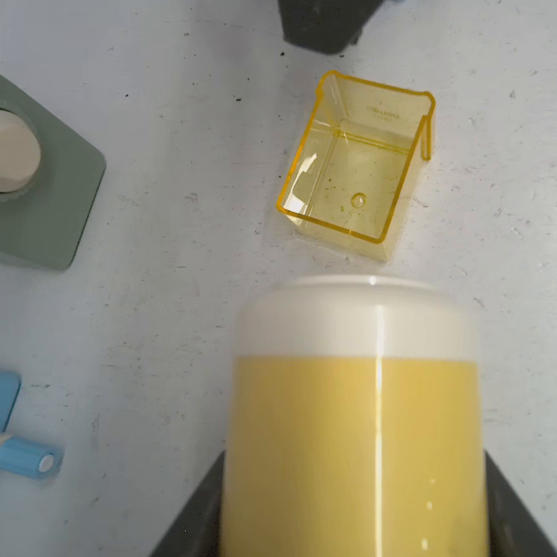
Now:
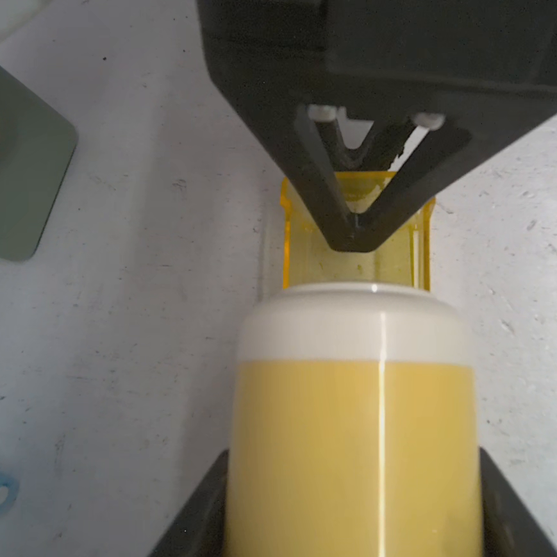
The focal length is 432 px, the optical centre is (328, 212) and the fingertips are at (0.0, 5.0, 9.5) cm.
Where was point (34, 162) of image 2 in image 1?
[70, 184]
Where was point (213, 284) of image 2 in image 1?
[221, 280]
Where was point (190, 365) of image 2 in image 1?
[204, 351]
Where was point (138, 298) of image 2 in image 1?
[159, 296]
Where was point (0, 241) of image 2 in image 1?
[44, 252]
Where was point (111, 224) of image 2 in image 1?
[134, 235]
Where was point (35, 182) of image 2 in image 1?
[71, 201]
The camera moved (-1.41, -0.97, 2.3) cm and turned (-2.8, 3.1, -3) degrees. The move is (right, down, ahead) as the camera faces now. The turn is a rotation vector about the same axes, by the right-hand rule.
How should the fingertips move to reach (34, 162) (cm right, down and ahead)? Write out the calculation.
In image 1: (70, 184)
Lens distortion: small, but non-square pixels can throw off triangulation
Depth ≈ 16.0 cm
Right of the camera = (x - centre x) · depth / focal length = (34 - 328) · 16.0 / 432 = -10.9 cm
Down from the camera = (y - centre y) · depth / focal length = (162 - 212) · 16.0 / 432 = -1.9 cm
Offset = (right, down, depth) - fingertips = (-10.9, -1.9, 16.0) - (0.0, 5.0, 9.5) = (-10.9, -6.9, 6.5) cm
Between the fingers? no
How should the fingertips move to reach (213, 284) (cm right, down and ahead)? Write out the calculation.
In image 1: (221, 280)
Lens distortion: small
Corrected for the turn = (221, 280) rotated by (2.8, -3.1, 3) degrees = (194, 253)
Disparity in y = 253 - 284 = -31 px
Pixels from centre = 253 - 212 = 41 px
Depth = (focal length · move down - pixels from centre · move ahead) / disparity = (432 · (-0.97) - 41 · 2.3) / (-31) = (-419.04 - 94.3) / (-31) = -513.34 / (-31) = 16.6 cm
Right of the camera ≈ -4.4 cm
Down from the camera ≈ 2.6 cm
Offset = (right, down, depth) - fingertips = (-4.4, 2.6, 16.6) - (0.0, 5.0, 9.5) = (-4.4, -2.4, 7.1) cm
Between the fingers? no
